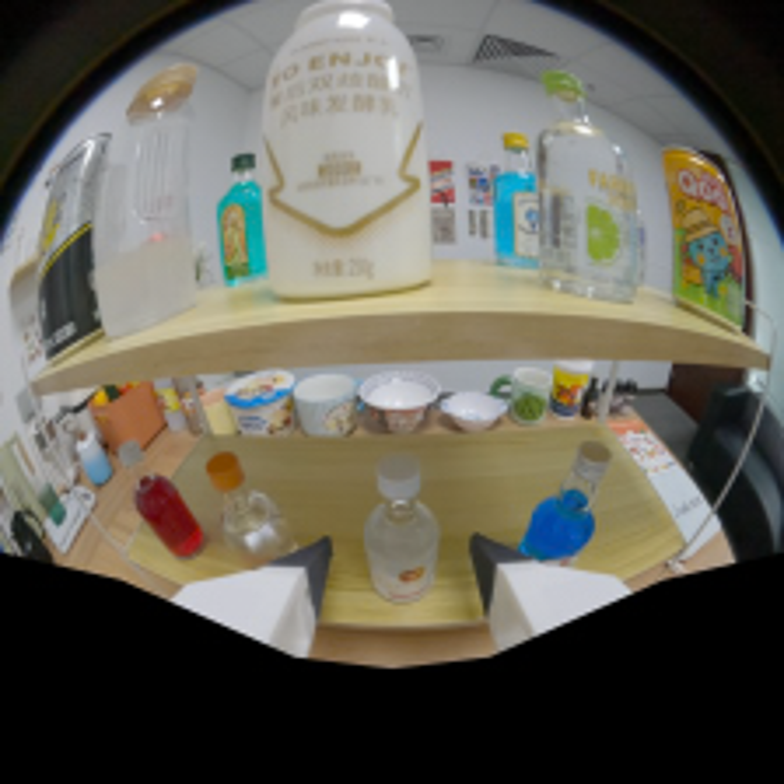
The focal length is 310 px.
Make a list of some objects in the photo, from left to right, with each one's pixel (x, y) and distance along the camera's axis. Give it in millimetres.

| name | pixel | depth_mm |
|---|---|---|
| red liquid bottle | [159, 502] | 147 |
| clear bottle orange cap | [225, 470] | 125 |
| blue liquid bottle | [239, 215] | 154 |
| clear bottle green cap | [239, 162] | 142 |
| white cup | [323, 404] | 516 |
| clear bottle white cap | [397, 474] | 120 |
| white bowl | [400, 400] | 575 |
| white bowl | [474, 411] | 606 |
| blue liquid bottle | [516, 197] | 143 |
| blue liquid bottle | [558, 530] | 129 |

